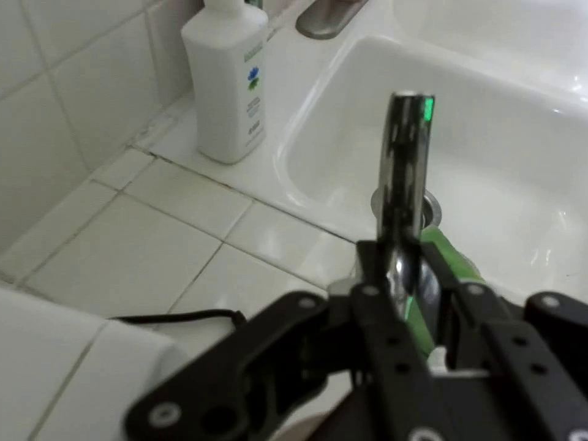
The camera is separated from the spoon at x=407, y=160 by 17 centimetres.
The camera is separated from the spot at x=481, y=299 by 12 centimetres.
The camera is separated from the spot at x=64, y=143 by 39 centimetres.
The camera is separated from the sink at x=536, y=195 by 71 centimetres.
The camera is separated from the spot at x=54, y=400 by 12 centimetres.
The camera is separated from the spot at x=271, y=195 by 44 centimetres.
